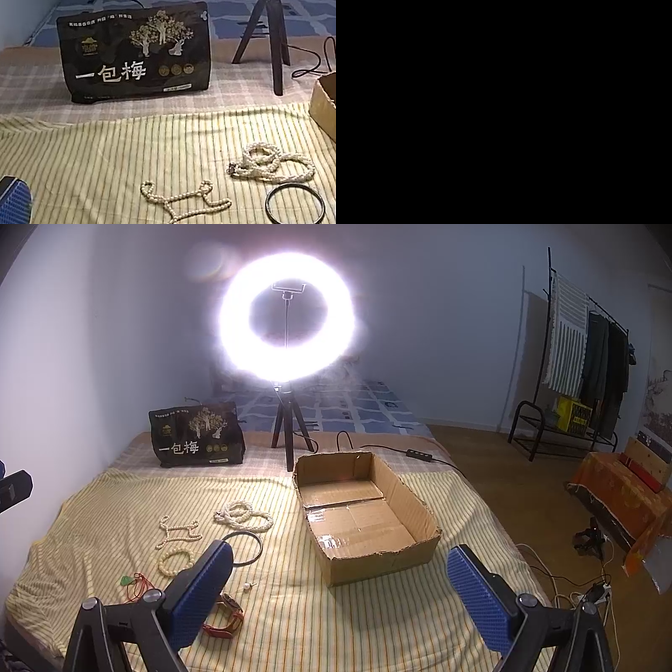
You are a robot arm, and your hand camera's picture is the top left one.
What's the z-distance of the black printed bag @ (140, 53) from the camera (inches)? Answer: 22.9 inches
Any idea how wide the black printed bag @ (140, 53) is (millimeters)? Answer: 146 millimeters
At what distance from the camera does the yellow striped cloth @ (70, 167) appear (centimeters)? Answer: 45.6 centimeters
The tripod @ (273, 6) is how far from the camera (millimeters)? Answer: 601 millimeters
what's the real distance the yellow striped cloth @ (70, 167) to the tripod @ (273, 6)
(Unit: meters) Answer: 0.405 meters
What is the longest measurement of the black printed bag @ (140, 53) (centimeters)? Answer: 23.8 centimeters
